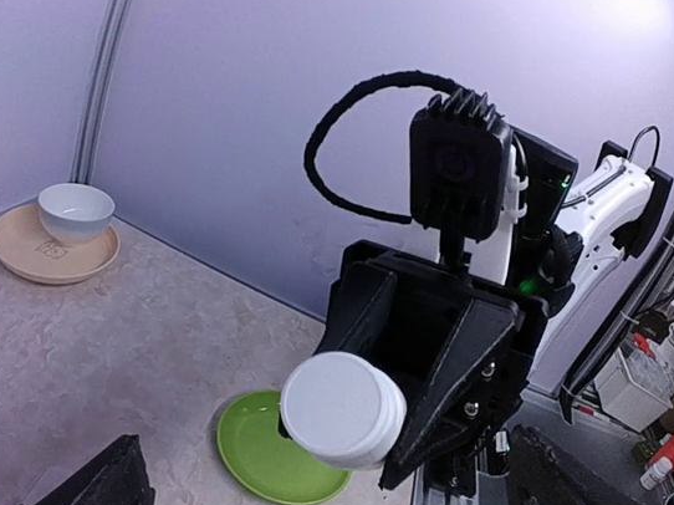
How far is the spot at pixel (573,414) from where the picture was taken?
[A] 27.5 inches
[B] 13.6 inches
[A] 27.5 inches

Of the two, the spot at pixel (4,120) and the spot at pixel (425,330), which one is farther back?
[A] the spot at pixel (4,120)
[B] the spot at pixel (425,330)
[A] the spot at pixel (4,120)

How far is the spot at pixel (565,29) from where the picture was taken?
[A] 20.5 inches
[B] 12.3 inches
[A] 20.5 inches

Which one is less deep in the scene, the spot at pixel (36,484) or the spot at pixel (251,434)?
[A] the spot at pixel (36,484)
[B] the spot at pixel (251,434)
[A] the spot at pixel (36,484)

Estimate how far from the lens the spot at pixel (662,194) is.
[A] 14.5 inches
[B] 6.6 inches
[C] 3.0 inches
[A] 14.5 inches

